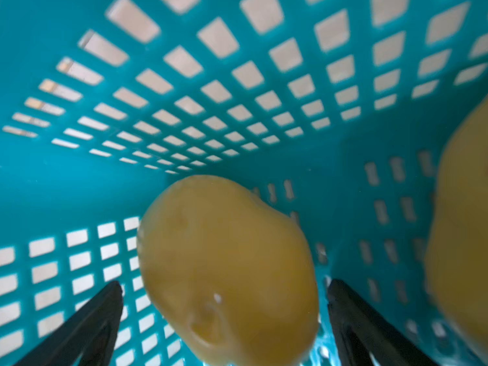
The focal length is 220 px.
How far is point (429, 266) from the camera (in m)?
0.07
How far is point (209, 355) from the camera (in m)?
0.08
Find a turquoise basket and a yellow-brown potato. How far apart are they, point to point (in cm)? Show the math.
Turquoise basket: pixel (103, 87), depth ≈ 6.2 cm
Yellow-brown potato: pixel (225, 254), depth ≈ 7.8 cm
Difference in the image plane ≈ 6.1 cm
Depth difference = 7.8 − 6.2 = 1.6 cm
Total distance = √(difference in the image plane² + depth difference²) = √(6.1² + 1.6²) = 6.3 cm
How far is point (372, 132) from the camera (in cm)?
9.1
